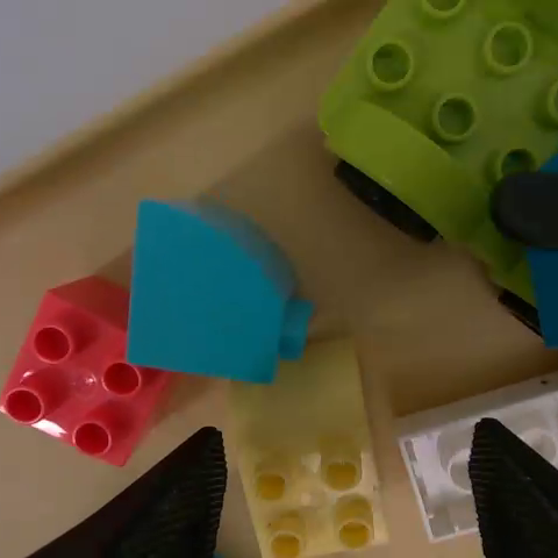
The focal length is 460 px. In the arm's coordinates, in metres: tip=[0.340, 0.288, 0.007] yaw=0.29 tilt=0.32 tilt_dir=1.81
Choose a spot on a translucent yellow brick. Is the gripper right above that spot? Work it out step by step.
Translucent yellow brick: at (306, 453)
Spot straight below the gripper: (347, 421)
Gap right in the picture: about -0.010 m
Gap up in the picture: about -0.008 m
Picture right, in the arm's axes = (cos(yaw), sin(yaw)) = (cos(0.29), sin(0.29)) = (0.958, 0.286)
Picture up, in the arm's axes = (-sin(yaw), cos(yaw)) = (-0.286, 0.958)
Move = gap right * picture right + gap up * picture up = -0.010 * (0.958, 0.286) + (-0.008) * (-0.286, 0.958) = (-0.007, -0.011) m
Target = tip + move = (0.340, 0.288) + (-0.007, -0.011) = (0.333, 0.277) m
Length of the move = sqrt((-0.007)^2 + (-0.011)^2) = 0.013 m
Lined up (within 0.02 m)? 0.013 < 0.02, so yes
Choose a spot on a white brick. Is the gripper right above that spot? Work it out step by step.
White brick: at (545, 436)
Spot straight below the gripper: (347, 421)
Gap right in the picture: about 0.052 m
Gap up in the picture: about -0.008 m
Picture right, in the arm's axes = (cos(yaw), sin(yaw)) = (cos(0.29), sin(0.29)) = (0.958, 0.286)
Picture up, in the arm's axes = (-sin(yaw), cos(yaw)) = (-0.286, 0.958)
Move = gap right * picture right + gap up * picture up = 0.052 * (0.958, 0.286) + (-0.008) * (-0.286, 0.958) = (0.052, 0.007) m
Target = tip + move = (0.340, 0.288) + (0.052, 0.007) = (0.392, 0.295) m
Length of the move = sqrt(0.052^2 + 0.007^2) = 0.052 m
Lined up (within 0.02 m)? 0.052 >= 0.02, so no
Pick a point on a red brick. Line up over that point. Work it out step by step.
Red brick: at (80, 372)
Spot straight below the gripper: (347, 421)
Gap right in the picture: about -0.061 m
Gap up in the picture: about 0.013 m
Picture right, in the arm's axes = (cos(yaw), sin(yaw)) = (cos(0.29), sin(0.29)) = (0.958, 0.286)
Picture up, in the arm's axes = (-sin(yaw), cos(yaw)) = (-0.286, 0.958)
Move = gap right * picture right + gap up * picture up = -0.061 * (0.958, 0.286) + 0.013 * (-0.286, 0.958) = (-0.062, -0.005) m
Target = tip + move = (0.340, 0.288) + (-0.062, -0.005) = (0.278, 0.283) m
Length of the move = sqrt((-0.062)^2 + (-0.005)^2) = 0.062 m
Lined up already (within 0.02 m)? 0.062 >= 0.02, so no
